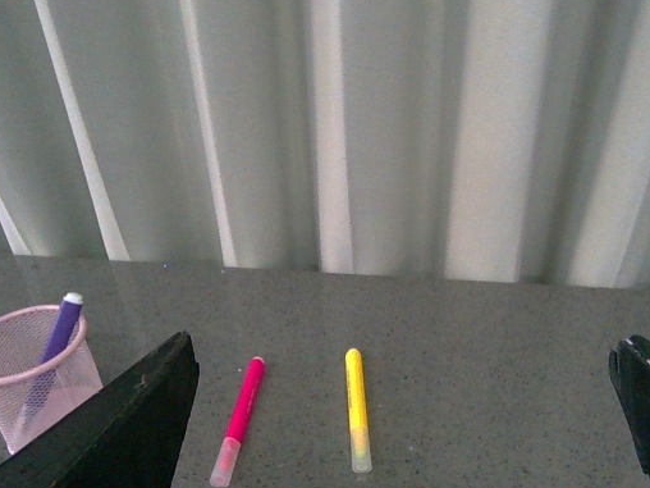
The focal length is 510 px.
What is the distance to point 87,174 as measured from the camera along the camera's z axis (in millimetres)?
628

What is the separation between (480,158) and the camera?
1.816 ft

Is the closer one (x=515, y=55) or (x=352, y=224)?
(x=515, y=55)

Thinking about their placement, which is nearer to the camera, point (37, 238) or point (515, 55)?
point (515, 55)

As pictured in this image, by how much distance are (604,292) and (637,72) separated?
257mm

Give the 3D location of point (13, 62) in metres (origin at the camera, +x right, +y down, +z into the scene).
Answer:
(-0.358, -0.210, 0.600)

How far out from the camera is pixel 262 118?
0.593m

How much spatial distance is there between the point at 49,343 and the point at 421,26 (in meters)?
0.449

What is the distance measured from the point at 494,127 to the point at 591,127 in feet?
0.388

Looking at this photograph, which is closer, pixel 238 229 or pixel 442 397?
pixel 442 397

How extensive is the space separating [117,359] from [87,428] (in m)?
0.503

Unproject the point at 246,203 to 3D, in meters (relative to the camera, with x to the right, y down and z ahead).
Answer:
(-0.097, -0.051, 0.638)

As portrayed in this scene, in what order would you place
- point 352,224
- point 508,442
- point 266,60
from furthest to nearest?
point 352,224 > point 266,60 > point 508,442

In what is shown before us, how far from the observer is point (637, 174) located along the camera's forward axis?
527 millimetres

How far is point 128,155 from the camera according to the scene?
634 mm

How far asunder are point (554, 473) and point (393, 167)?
1.150ft

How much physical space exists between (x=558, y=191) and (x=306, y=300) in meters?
0.333

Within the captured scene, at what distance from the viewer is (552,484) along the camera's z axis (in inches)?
14.98

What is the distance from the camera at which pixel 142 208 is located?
678 millimetres

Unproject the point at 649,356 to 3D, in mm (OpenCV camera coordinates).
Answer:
(57, 20, 85)

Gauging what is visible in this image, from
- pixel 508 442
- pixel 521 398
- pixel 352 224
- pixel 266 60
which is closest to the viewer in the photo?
pixel 508 442

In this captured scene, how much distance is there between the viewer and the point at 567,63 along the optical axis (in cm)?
51.3

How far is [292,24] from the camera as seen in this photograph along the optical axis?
1.817ft
